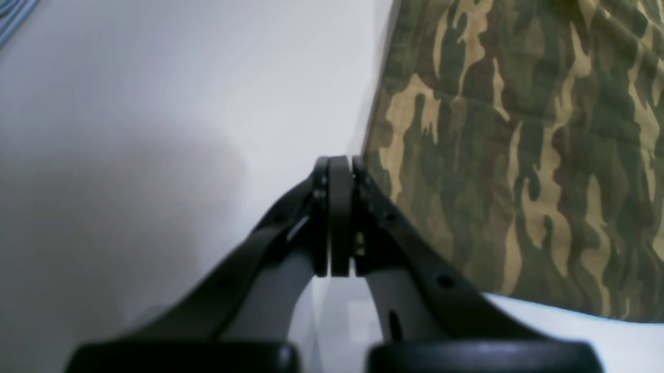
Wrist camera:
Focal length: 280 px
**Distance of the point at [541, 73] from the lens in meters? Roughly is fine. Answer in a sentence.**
The camera is separated from the point at [541, 73] by 0.17 metres.

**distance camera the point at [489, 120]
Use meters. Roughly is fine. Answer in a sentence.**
Measured from the camera, the point at [489, 120] is 0.17 metres away.

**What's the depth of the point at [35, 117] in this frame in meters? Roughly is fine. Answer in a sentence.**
From the lens, the point at [35, 117] is about 0.16 metres away.

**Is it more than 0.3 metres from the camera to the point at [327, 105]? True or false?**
False.

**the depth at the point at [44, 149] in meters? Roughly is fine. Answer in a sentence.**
The point at [44, 149] appears at a camera distance of 0.15 metres.

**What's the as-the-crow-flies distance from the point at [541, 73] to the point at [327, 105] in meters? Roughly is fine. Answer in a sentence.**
Measured point to point, the point at [541, 73] and the point at [327, 105] are 0.14 metres apart.

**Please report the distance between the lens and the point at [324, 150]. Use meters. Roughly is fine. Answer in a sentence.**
In camera coordinates, the point at [324, 150] has a depth of 0.16 metres.

